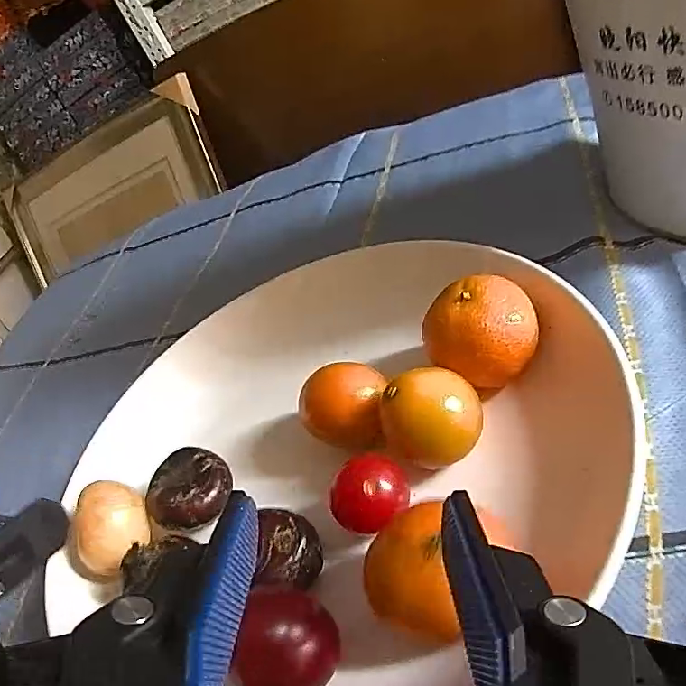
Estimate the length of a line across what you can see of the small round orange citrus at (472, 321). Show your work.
Actual size ≈ 4.3 cm
Opposite edges: (435, 300), (532, 355)
Size in pixels = √((532 − 435)² + (355 − 300)²) = 112 px
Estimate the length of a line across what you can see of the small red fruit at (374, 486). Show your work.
Actual size ≈ 2.9 cm
Opposite edges: (335, 519), (399, 466)
Size in pixels = √((399 − 335)² + (519 − 466)²) = 83 px
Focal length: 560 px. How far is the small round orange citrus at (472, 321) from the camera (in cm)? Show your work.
Distance = focal length × actual size ÷ size in pixels = 560 × 4.3 ÷ 112 = 21.5 cm
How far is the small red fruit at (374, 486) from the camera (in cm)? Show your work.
Distance = focal length × actual size ÷ size in pixels = 560 × 2.9 ÷ 83 = 19.6 cm
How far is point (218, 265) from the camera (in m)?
0.443
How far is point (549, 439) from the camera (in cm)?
19.4
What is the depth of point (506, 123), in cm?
41.3
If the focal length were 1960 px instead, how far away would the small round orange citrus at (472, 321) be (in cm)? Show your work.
Distance = focal length × actual size ÷ size in pixels = 1960 × 4.3 ÷ 112 = 75.2 cm
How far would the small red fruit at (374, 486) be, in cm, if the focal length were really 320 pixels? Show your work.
Distance = focal length × actual size ÷ size in pixels = 320 × 2.9 ÷ 83 = 11.2 cm
